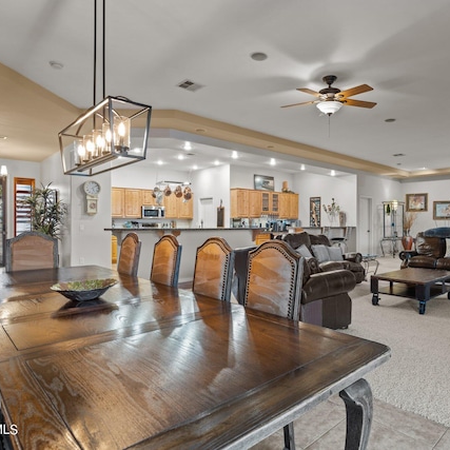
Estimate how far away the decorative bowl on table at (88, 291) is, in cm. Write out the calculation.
Edge pixels: (50, 288), (117, 282)
True size ≈ 38.4 cm
Size in the image = √((117 - 50)² + (288 - 282)²) = 67 px
Focal length ≈ 370 px
Distance from the camera = focal length × true size / size in the image = 370 × 38.4 / 67 = 212.1 cm
